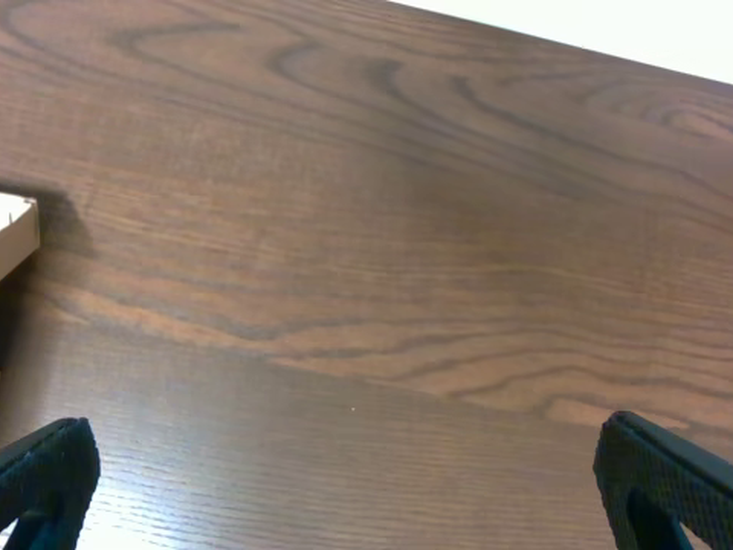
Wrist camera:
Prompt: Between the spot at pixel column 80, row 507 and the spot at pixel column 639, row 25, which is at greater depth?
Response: spot at pixel column 639, row 25

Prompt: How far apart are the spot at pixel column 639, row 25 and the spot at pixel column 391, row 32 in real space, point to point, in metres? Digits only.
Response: 0.221

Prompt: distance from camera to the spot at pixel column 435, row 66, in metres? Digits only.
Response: 0.461

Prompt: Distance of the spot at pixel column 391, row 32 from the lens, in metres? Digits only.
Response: 0.462

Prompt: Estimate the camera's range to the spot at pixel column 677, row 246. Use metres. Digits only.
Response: 0.459

